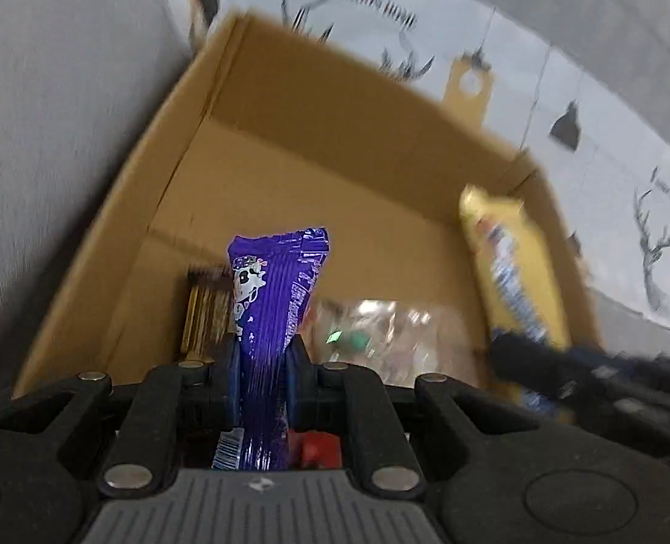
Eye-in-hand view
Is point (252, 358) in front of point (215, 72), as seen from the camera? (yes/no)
yes
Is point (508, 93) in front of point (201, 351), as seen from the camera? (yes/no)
no
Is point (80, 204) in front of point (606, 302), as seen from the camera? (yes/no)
yes
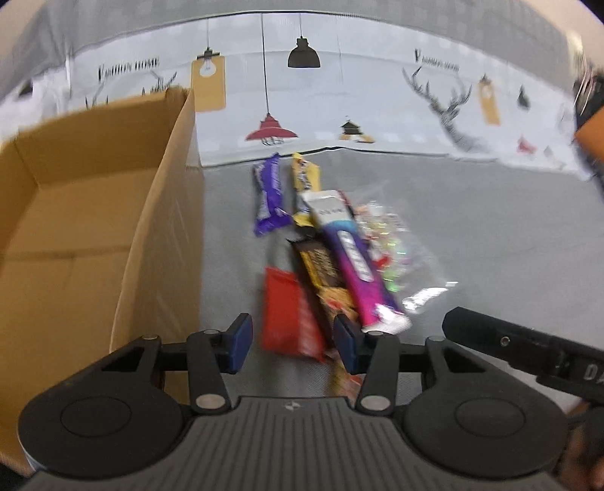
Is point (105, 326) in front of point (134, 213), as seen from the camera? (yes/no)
yes
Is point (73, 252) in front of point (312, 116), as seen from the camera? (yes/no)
yes
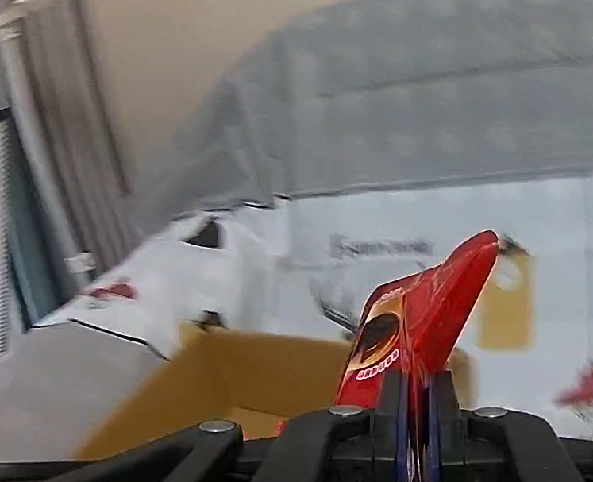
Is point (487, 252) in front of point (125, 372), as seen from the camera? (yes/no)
yes
